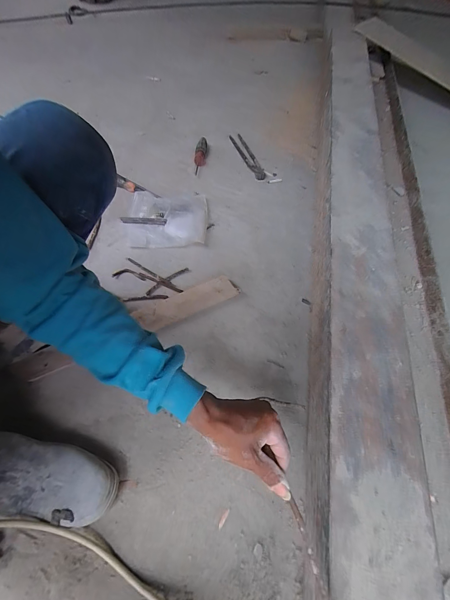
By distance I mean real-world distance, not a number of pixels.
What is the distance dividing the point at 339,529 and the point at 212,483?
8.37 inches

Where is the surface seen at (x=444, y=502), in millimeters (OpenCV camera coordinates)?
(330, 304, 420)

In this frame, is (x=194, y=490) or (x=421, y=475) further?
(x=194, y=490)

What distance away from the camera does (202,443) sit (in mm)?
487

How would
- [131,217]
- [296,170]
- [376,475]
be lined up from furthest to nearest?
1. [296,170]
2. [131,217]
3. [376,475]

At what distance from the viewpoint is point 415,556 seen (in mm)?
308

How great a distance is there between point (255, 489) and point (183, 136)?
949 millimetres

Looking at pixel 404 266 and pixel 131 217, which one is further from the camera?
pixel 131 217

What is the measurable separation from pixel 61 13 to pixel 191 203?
1324mm

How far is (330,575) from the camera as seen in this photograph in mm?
305

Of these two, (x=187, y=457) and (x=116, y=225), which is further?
(x=116, y=225)

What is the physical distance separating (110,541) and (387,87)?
1481 millimetres

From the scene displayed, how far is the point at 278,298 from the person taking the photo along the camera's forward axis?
0.63m

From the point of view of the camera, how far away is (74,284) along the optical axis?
1.007 feet

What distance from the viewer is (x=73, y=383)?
1.720 feet

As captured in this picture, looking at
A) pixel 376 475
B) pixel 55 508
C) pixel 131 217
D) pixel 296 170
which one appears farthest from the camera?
pixel 296 170

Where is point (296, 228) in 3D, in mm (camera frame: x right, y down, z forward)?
(182, -183, 715)

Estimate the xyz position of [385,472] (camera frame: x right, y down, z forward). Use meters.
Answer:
(0.199, 0.214, 0.347)

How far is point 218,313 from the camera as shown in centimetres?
60.0

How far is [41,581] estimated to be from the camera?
1.297ft

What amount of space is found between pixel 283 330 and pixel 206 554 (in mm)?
392

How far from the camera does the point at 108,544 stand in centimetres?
41.6

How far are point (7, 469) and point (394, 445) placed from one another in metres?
0.51
